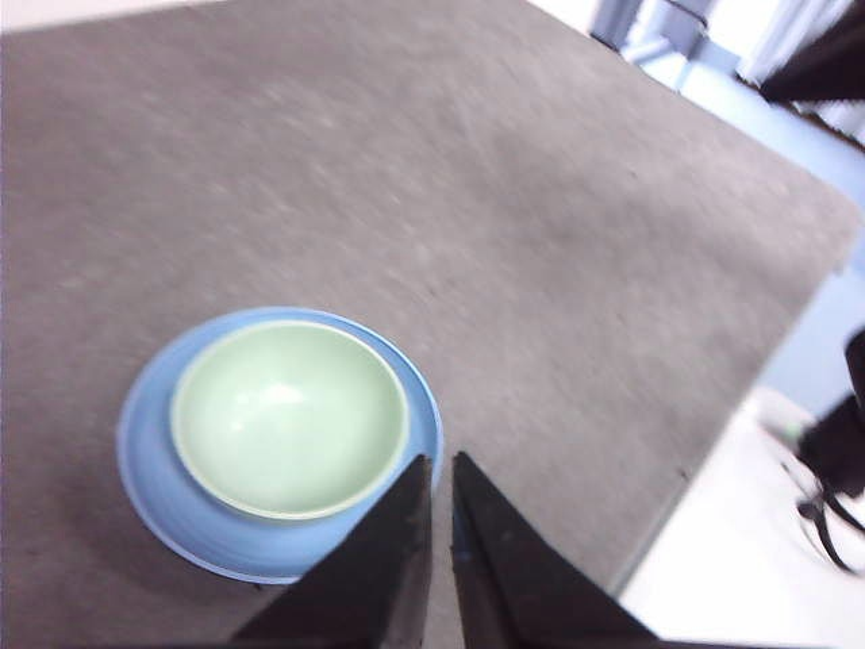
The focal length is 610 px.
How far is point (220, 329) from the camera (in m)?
0.444
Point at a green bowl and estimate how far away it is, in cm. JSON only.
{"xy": [289, 413], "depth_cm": 42.6}
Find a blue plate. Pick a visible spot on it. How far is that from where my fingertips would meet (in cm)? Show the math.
Where the fingertips would meet: pixel (447, 472), depth ~ 12.3 cm
Blue plate: pixel (226, 541), depth ~ 36.2 cm
Forward = object depth - fingertip depth = 36.2 - 12.3 = 23.9 cm
Right of the fingertips ~ -12.8 cm
Down from the fingertips ~ 9.7 cm
Distance = sqrt(forward**2 + right**2 + down**2) = sqrt(23.9**2 + (-12.8)**2 + 9.7**2) = 28.8 cm
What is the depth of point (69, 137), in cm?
56.9
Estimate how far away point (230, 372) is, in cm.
40.7
